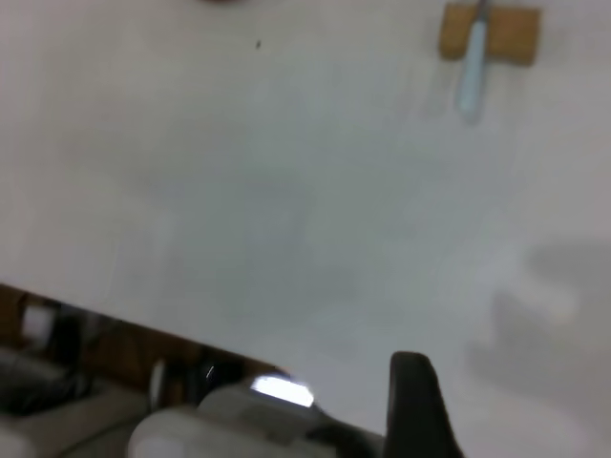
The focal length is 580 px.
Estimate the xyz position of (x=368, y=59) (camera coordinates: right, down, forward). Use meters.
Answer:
(0.051, -0.131, 0.438)

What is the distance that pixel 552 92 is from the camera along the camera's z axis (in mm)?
394

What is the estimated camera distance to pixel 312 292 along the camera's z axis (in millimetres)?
435

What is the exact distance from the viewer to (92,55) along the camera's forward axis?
1.712ft

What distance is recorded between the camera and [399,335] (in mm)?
411

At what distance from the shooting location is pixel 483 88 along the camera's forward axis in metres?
0.409

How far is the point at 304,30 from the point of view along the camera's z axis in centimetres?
45.8

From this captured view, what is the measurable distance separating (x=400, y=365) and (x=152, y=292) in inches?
15.50

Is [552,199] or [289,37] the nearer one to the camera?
[552,199]

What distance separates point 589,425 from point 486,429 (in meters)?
0.063

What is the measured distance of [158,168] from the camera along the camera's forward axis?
49.0 cm

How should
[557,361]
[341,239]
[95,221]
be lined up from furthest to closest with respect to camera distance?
[95,221] > [341,239] > [557,361]

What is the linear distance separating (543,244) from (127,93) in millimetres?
357

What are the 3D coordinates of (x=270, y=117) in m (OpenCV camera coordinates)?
(-0.024, -0.092, 0.460)

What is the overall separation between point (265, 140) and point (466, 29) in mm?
166

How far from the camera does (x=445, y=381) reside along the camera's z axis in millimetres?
399

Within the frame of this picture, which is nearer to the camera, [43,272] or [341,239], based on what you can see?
[341,239]

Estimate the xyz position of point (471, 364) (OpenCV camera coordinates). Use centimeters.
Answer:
(11.5, 8.8, 39.4)

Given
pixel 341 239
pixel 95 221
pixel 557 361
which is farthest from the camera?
pixel 95 221

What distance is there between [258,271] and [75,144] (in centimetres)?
21.0

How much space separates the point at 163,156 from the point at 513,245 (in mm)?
285

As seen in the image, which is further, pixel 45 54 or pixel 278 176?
pixel 45 54

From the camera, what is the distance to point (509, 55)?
0.380 metres
